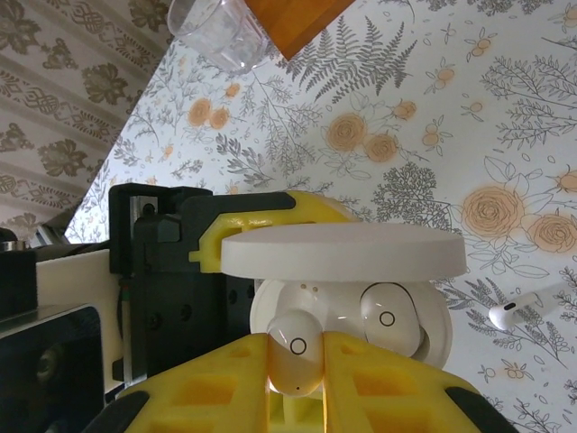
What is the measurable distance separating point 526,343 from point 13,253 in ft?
0.919

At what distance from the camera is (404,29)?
0.338 meters

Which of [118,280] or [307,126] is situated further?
[307,126]

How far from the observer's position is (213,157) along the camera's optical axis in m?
0.427

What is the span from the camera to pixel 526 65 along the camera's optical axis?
27.5 centimetres

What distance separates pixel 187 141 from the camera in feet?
1.505

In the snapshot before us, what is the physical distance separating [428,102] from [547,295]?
0.583 ft

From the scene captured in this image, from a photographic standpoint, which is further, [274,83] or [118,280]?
[274,83]

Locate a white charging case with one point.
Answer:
(346, 308)

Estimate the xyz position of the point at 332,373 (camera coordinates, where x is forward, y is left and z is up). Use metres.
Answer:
(0.070, -0.008, -0.031)

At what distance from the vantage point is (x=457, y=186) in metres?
0.279

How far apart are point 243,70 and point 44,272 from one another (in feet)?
1.238

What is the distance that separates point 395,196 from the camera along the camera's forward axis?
303 millimetres

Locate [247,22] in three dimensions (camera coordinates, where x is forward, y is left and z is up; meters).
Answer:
(0.388, 0.049, 0.216)

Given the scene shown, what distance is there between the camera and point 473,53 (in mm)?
298

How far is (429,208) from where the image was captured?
0.286 metres

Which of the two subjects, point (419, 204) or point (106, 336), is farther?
point (419, 204)
